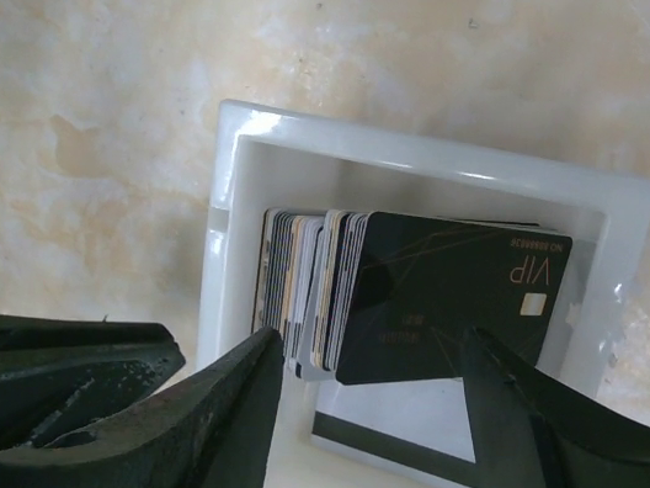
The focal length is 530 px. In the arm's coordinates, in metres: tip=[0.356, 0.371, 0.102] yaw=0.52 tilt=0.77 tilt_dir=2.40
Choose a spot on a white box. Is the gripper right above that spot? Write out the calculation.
White box: at (563, 197)
Going straight down, the gripper lands at: (388, 322)
Error right in the image ≈ 0.049 m
Error up in the image ≈ 0.039 m
Image right, in the arm's axes = (cos(yaw), sin(yaw)) = (cos(0.52), sin(0.52)) = (0.868, 0.497)
Image up, in the arm's axes = (-sin(yaw), cos(yaw)) = (-0.497, 0.868)
Move = error right × image right + error up × image up = 0.049 × (0.868, 0.497) + 0.039 × (-0.497, 0.868) = (0.023, 0.058) m
Target = tip + move = (0.356, 0.371) + (0.023, 0.058) = (0.379, 0.429) m
Length of the move = √(0.023² + 0.058²) = 0.062 m
Lined up (within 0.02 m)? 0.062 ≥ 0.02, so no
